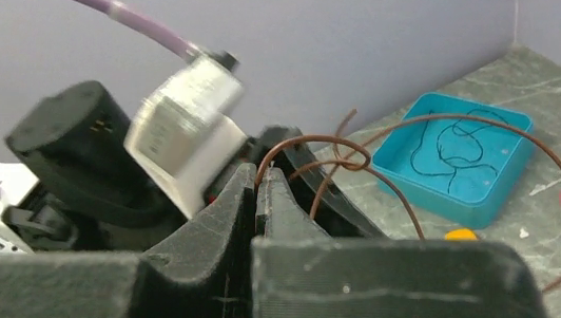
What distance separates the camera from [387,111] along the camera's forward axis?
0.88m

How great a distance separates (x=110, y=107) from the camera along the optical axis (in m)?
0.25

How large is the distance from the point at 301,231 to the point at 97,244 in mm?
262

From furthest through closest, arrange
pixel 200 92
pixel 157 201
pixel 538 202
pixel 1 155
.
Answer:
1. pixel 1 155
2. pixel 538 202
3. pixel 157 201
4. pixel 200 92

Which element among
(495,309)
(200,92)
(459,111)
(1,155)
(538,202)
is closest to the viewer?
(495,309)

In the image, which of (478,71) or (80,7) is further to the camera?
(478,71)

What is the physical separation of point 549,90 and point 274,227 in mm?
819

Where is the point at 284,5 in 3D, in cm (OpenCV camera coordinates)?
(0.5, -23.4, 68.2)

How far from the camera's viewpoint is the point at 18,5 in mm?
567

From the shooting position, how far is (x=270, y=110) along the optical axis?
31.03 inches

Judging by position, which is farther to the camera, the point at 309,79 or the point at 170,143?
the point at 309,79

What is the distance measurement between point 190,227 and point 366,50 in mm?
734

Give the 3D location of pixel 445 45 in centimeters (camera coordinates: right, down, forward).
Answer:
(30.5, -20.9, 83.0)

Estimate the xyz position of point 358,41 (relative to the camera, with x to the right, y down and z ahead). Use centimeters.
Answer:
(13.1, -19.9, 76.3)

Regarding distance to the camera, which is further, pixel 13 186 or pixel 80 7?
pixel 80 7

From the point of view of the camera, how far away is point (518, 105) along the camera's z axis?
76.3cm

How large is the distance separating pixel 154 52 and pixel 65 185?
447mm

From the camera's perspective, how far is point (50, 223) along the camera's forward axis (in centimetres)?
31.6

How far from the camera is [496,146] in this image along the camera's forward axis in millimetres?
720

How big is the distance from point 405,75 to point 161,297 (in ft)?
2.79

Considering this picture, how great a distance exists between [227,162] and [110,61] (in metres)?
0.49

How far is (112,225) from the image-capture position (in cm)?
28.8

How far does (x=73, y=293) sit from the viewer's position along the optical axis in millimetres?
32
